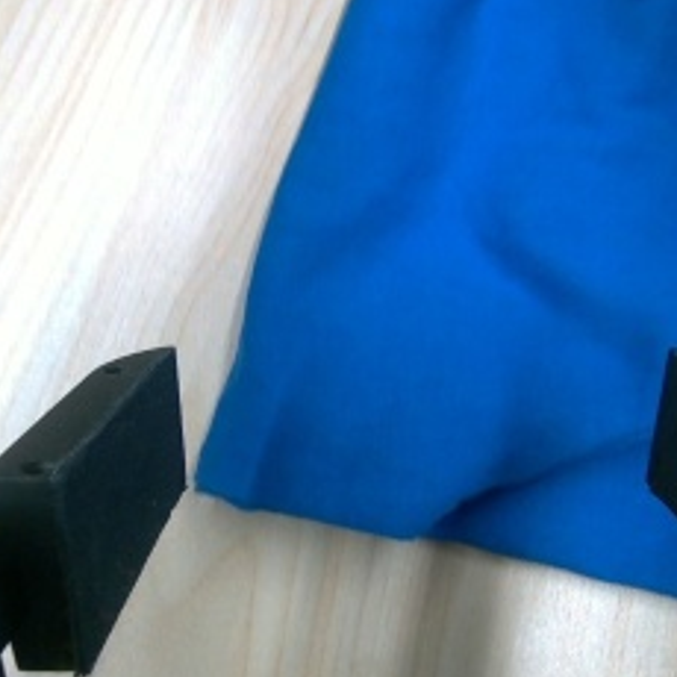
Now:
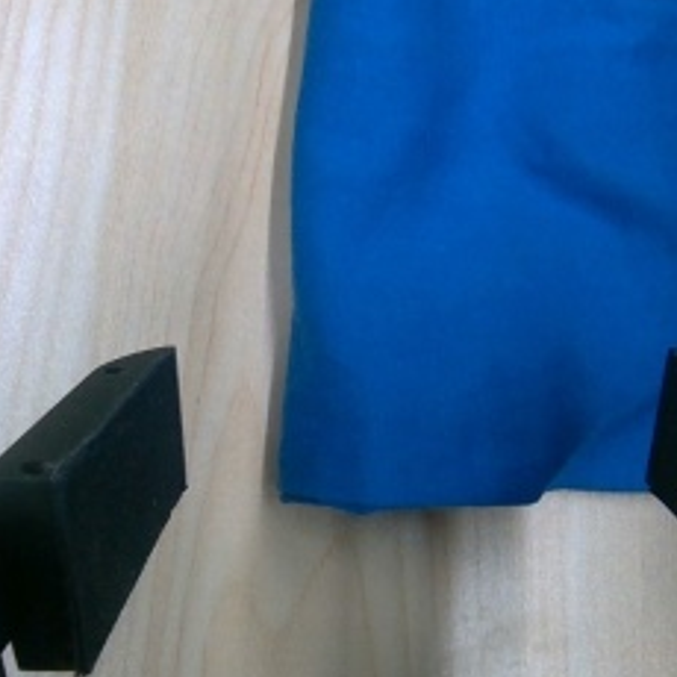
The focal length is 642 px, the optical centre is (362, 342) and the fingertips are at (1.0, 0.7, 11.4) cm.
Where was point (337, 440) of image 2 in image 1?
[243, 443]
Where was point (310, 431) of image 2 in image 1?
[226, 432]
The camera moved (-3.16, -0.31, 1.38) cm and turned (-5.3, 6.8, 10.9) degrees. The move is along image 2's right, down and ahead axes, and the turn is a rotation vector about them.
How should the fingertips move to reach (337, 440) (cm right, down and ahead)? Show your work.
Match in image 1: (243, 443)
Lens distortion: small
Without the rotation = (243, 443) rotated by (5.3, -6.8, -10.9) degrees = (181, 413)
Shift in x = 181 - 337 = -156 px
Pixels from centre = 181 - 362 = -181 px
Depth = (focal length × move right - pixels from centre × move ahead) / shift = (642 × (-3.16) - (-181) × 1.38) / (-156) = (-2028.72 - (-249.78)) / (-156) = -1778.94 / (-156) = 11.4 cm
Right of the camera = (x - centre x) × depth / focal length = (337 - 362) × 11.4 / 642 = -0.4 cm
Down from the camera = (y - centre y) × depth / focal length = (440 - 342) × 11.4 / 642 = 1.7 cm
Offset = (right, down, depth) - fingertips = (-0.4, 1.7, 11.4) - (1.0, 0.7, 11.4) = (-1.4, 1.0, 0.0) cm
Between the fingers? yes
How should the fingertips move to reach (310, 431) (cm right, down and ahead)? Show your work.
Match in image 1: (226, 432)
Lens distortion: small
Without the rotation = (226, 432) rotated by (5.3, -6.8, -10.9) degrees = (161, 406)
Shift in x = 161 - 310 = -149 px
Pixels from centre = 161 - 362 = -201 px
Depth = (focal length × move right - pixels from centre × move ahead) / shift = (642 × (-3.16) - (-201) × 1.38) / (-149) = (-2028.72 - (-277.38)) / (-149) = -1751.34 / (-149) = 11.8 cm
Right of the camera = (x - centre x) × depth / focal length = (310 - 362) × 11.8 / 642 = -1.0 cm
Down from the camera = (y - centre y) × depth / focal length = (431 - 342) × 11.8 / 642 = 1.6 cm
Offset = (right, down, depth) - fingertips = (-1.0, 1.6, 11.8) - (1.0, 0.7, 11.4) = (-2.0, 0.9, 0.4) cm
Between the fingers? yes
